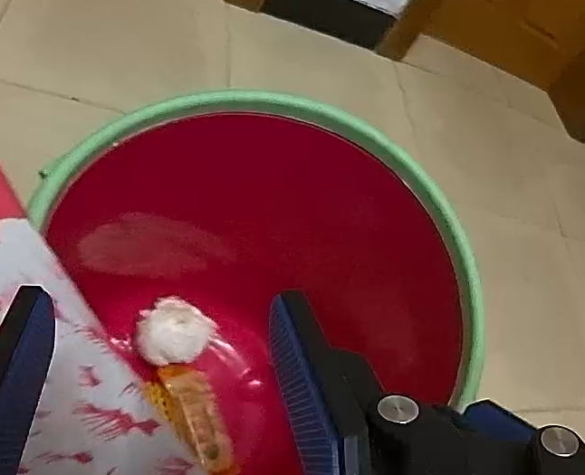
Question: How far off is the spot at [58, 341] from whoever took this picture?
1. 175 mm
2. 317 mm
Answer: 1. 175 mm

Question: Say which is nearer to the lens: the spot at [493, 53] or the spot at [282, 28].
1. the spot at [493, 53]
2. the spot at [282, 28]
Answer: 2. the spot at [282, 28]

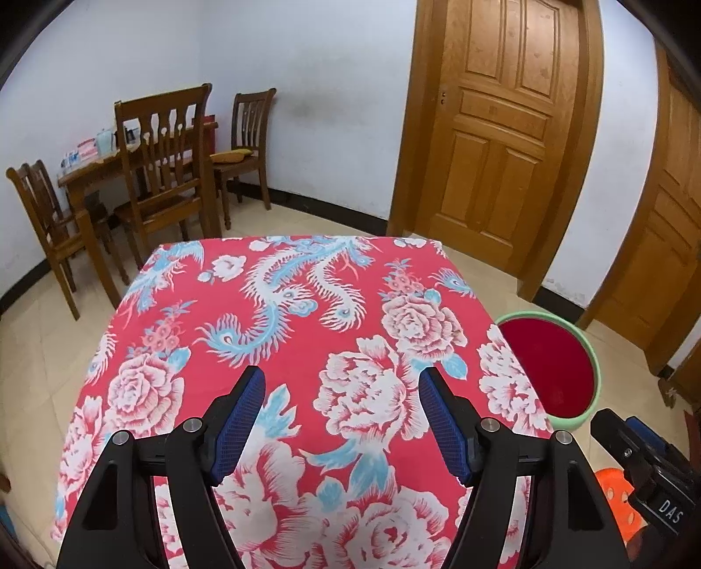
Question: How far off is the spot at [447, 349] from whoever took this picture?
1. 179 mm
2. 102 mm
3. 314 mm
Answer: 3. 314 mm

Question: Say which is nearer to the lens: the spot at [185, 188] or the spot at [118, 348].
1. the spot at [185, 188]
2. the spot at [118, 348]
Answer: 2. the spot at [118, 348]

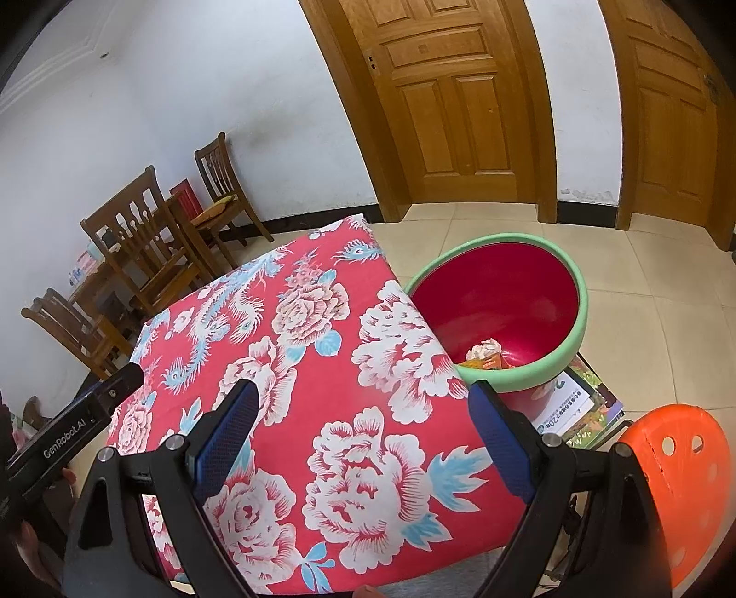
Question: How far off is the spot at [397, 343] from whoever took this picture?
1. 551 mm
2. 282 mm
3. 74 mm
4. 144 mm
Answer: 2. 282 mm

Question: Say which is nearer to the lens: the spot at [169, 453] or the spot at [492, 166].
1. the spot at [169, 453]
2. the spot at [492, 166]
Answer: 1. the spot at [169, 453]

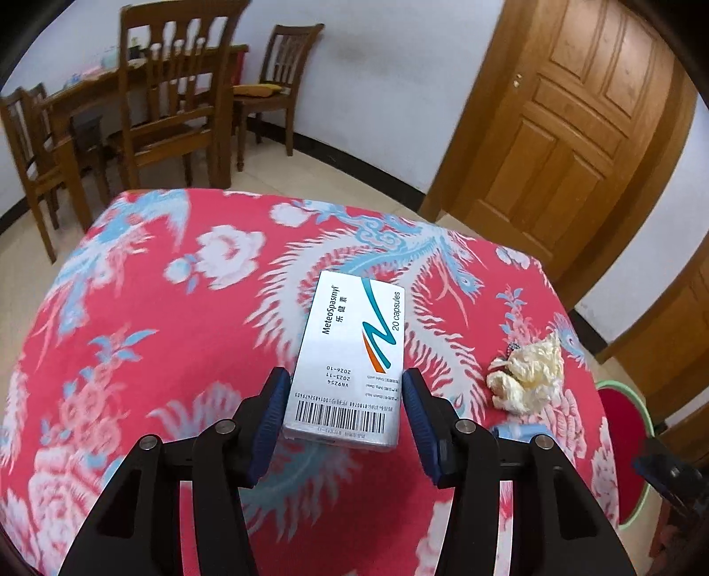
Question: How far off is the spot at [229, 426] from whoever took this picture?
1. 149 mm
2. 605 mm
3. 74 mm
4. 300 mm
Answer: 3. 74 mm

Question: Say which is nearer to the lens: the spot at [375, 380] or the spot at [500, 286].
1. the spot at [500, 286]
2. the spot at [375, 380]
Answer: 2. the spot at [375, 380]

